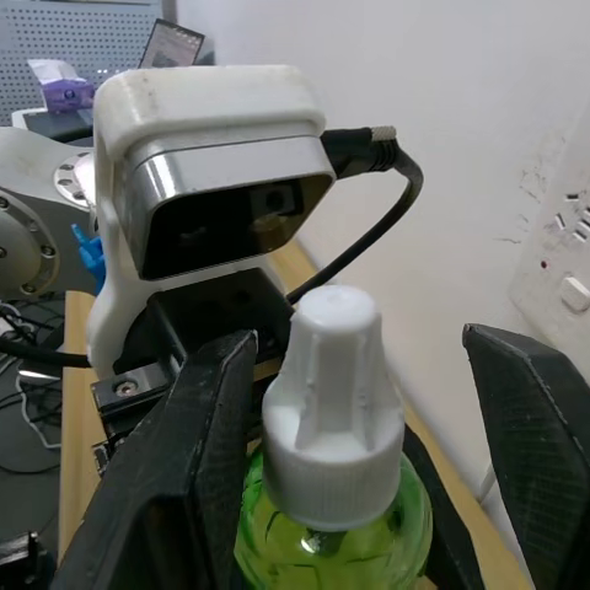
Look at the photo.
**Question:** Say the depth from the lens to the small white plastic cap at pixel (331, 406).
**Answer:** 8.3cm

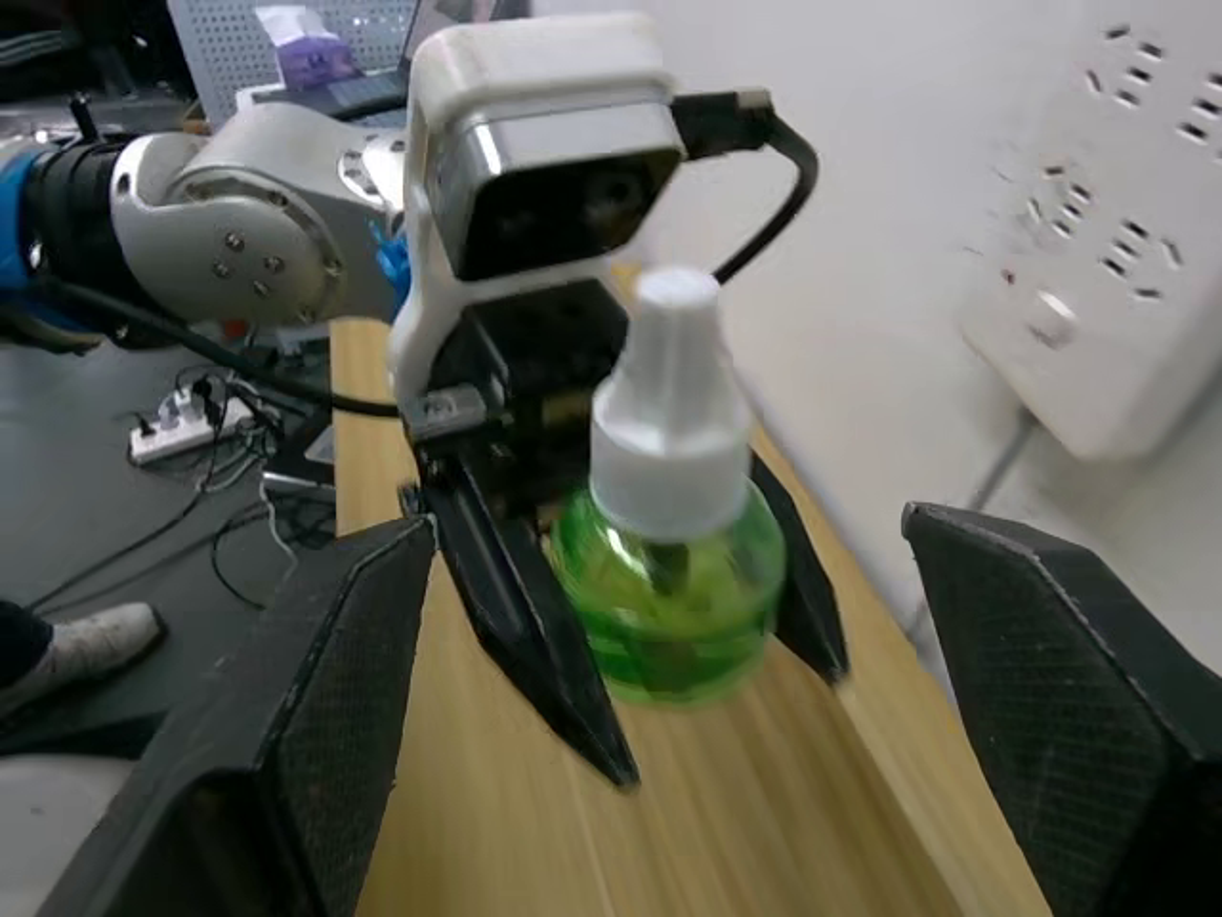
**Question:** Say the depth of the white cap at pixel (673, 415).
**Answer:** 11.1cm

